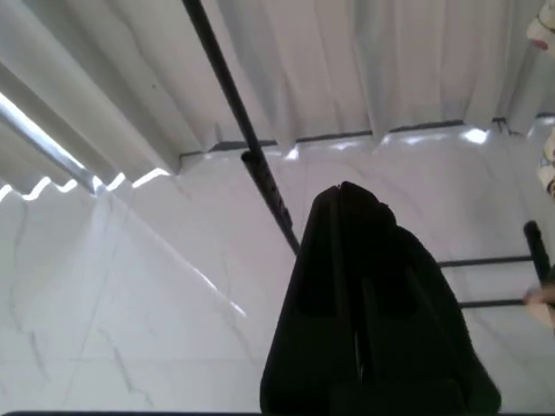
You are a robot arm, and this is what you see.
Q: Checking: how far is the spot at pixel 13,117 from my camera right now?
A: The spot at pixel 13,117 sits about 1.48m away.
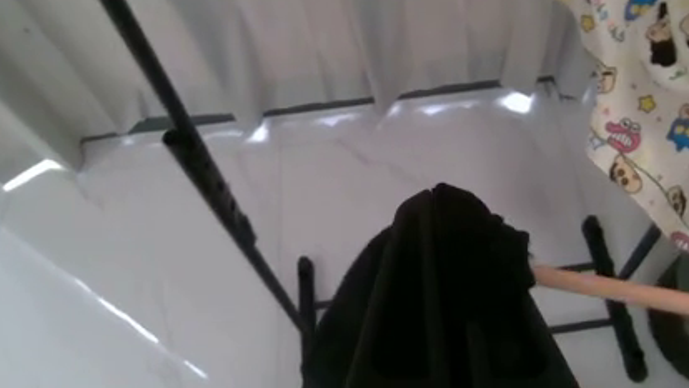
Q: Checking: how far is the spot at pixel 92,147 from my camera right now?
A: The spot at pixel 92,147 sits about 1.67m away.
